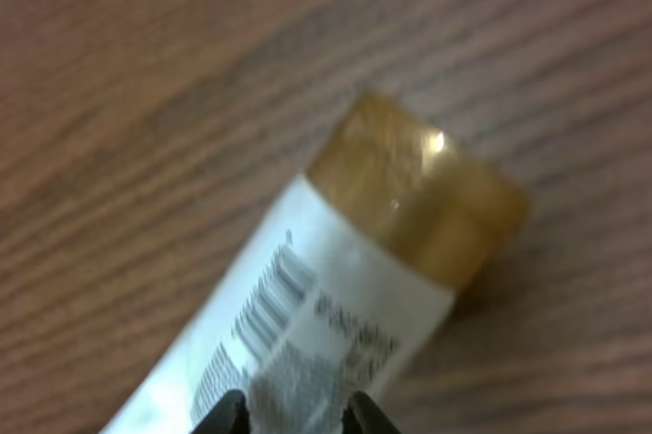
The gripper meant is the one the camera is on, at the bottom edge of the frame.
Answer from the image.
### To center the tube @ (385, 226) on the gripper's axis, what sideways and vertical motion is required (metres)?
You'd move 0.019 m right and 0.035 m up.

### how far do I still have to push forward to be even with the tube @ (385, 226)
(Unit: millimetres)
I'd say 16 mm.

